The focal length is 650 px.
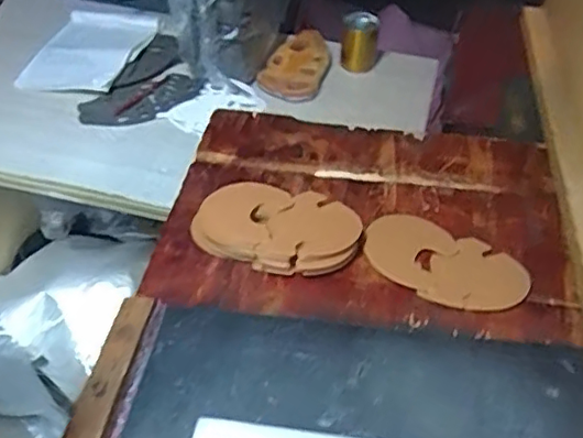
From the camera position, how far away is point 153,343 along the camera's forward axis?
0.63 m

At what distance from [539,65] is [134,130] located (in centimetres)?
66.8

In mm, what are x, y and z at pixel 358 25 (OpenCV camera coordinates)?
(131, -378, 1276)

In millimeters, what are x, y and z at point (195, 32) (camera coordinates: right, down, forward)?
(-172, -332, 1166)

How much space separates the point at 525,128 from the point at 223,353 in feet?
1.93

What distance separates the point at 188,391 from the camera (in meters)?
0.60

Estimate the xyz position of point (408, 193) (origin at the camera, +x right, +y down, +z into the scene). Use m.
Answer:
(0.146, -0.032, 0.802)

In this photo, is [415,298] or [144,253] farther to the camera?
[144,253]

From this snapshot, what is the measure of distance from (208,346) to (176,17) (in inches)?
30.04

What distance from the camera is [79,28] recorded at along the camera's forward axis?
1.35 metres

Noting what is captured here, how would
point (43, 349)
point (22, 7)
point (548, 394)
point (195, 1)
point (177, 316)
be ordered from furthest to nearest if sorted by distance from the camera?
point (22, 7) > point (43, 349) > point (195, 1) > point (177, 316) > point (548, 394)

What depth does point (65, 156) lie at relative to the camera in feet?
3.79

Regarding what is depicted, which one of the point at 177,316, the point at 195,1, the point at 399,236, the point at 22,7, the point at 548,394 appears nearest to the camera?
the point at 548,394

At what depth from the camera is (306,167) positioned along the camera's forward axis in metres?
0.84

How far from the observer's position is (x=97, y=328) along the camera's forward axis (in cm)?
131.0

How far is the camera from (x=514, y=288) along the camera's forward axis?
0.67 m

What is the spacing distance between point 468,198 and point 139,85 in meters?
0.68

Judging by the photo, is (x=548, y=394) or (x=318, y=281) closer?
(x=548, y=394)

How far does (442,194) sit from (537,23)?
299mm

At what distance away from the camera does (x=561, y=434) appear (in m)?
0.56

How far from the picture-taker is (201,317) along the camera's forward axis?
0.66 m

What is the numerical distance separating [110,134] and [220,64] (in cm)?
23.3

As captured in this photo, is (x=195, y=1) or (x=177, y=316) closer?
(x=177, y=316)
